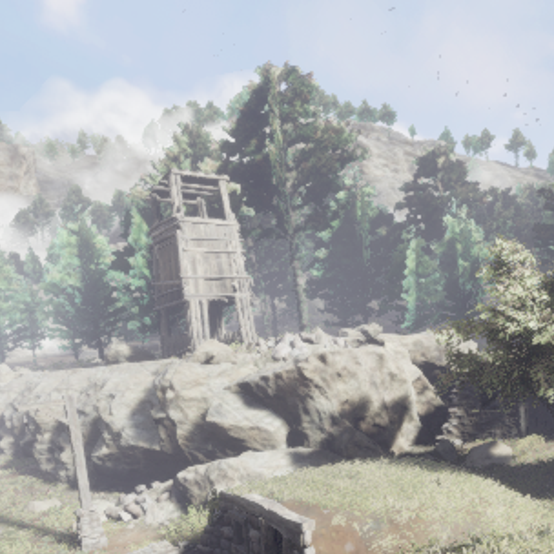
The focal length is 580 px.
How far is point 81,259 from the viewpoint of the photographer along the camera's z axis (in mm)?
50814

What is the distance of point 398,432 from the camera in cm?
2213

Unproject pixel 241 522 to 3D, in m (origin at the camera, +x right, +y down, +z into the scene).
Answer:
(-0.93, 6.35, 14.73)

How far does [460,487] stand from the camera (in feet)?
44.9

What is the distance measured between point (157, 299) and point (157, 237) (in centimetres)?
314

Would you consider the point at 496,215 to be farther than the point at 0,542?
Yes

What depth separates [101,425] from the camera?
25.6 m

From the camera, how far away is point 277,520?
12.6 metres

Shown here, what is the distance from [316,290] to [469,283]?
463 inches

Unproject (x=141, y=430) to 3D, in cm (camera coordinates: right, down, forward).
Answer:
(-516, 613, 2363)

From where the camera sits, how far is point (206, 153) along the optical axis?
140 feet

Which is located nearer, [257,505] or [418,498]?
[418,498]

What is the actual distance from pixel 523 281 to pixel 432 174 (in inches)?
1089

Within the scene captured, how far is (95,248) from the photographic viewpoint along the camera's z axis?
49.3m

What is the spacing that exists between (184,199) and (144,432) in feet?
48.6

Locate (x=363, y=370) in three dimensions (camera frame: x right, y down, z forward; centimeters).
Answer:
(317, 343, 2092)

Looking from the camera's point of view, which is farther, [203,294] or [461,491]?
[203,294]

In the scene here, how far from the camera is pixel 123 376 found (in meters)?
27.2

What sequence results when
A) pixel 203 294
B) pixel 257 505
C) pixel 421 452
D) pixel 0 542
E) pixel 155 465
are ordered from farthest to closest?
pixel 203 294, pixel 155 465, pixel 421 452, pixel 0 542, pixel 257 505

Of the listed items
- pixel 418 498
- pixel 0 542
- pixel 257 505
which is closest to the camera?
pixel 418 498

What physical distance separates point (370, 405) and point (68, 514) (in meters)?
11.3

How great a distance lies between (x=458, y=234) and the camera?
38.3 m

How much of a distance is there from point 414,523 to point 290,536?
2.78 metres
